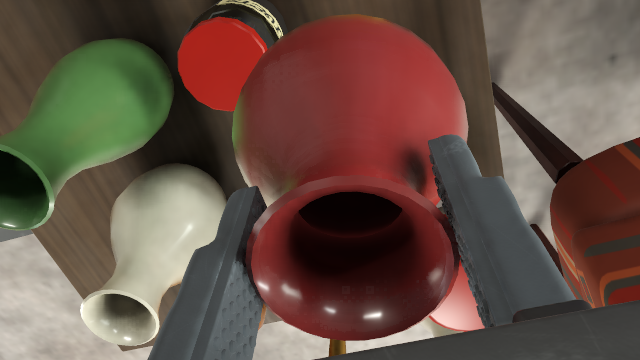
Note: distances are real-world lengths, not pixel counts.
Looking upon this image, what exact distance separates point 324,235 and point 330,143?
1.51 inches

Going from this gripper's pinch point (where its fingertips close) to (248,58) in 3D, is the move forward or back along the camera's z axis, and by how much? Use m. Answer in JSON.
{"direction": "forward", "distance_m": 0.155}

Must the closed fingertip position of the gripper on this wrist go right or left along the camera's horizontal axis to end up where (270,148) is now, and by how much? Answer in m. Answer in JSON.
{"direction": "left", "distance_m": 0.026}

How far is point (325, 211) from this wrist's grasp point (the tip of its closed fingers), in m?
0.067

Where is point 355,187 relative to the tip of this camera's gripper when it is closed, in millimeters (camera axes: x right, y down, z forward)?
(-1, -1, -44)

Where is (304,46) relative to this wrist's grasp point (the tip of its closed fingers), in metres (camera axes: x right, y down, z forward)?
(-0.015, -0.049, 0.007)

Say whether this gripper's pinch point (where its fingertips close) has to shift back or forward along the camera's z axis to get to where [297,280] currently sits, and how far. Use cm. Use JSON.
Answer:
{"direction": "back", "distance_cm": 1.9}

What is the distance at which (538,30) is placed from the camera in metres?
0.863

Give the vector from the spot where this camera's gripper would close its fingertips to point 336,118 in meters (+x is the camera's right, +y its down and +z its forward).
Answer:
(-0.004, -0.022, -0.010)

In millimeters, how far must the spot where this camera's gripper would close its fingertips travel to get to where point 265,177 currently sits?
29

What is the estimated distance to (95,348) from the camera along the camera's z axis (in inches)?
53.52

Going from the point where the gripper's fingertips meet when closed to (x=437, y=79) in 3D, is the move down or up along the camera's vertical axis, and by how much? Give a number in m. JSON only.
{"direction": "up", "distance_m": 0.038}

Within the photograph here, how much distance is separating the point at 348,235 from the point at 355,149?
66mm

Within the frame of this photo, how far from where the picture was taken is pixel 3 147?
0.236 meters

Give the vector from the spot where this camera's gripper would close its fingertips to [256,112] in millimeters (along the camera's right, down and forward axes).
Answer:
(-32, -26, 10)

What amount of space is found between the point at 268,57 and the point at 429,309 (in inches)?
4.04

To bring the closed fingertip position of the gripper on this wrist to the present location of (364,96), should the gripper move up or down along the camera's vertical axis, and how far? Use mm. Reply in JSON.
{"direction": "up", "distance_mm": 29}

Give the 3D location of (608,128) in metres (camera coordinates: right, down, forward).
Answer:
(0.590, -0.105, 0.953)

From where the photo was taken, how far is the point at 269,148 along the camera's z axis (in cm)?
15.7

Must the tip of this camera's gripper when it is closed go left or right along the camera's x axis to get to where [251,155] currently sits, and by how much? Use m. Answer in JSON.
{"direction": "left", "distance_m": 0.034}
